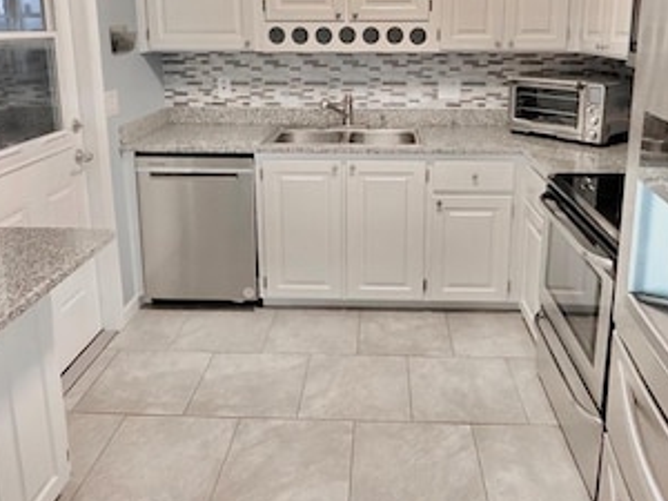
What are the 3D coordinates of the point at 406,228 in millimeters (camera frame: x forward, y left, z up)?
(3095, -393, 149)

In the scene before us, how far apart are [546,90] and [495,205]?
0.68 metres

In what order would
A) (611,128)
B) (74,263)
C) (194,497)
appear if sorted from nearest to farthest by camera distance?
(74,263), (194,497), (611,128)

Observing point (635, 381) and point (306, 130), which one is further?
point (306, 130)

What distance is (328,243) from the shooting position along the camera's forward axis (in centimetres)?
316

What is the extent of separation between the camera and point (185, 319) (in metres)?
3.27

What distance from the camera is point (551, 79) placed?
303 centimetres

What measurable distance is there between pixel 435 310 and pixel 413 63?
1442 millimetres

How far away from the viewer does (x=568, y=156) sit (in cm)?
268

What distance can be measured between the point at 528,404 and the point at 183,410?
1.43 meters

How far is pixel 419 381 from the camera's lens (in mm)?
2698

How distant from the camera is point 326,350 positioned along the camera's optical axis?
2940 mm

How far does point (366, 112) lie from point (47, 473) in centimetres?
236

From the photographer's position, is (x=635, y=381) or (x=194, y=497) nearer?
(x=635, y=381)

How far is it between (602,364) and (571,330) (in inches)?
12.1

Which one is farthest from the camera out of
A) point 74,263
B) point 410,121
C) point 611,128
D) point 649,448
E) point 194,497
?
point 410,121

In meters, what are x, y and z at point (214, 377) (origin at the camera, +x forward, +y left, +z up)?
(2.77, 0.52, -0.53)

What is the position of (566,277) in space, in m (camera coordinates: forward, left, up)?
(2.23, -0.90, -0.08)

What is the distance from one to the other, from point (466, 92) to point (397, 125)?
466 millimetres

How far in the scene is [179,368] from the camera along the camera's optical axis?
284 cm

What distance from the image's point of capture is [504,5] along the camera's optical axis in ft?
9.46

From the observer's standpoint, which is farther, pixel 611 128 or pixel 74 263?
pixel 611 128

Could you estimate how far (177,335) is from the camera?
3119 mm
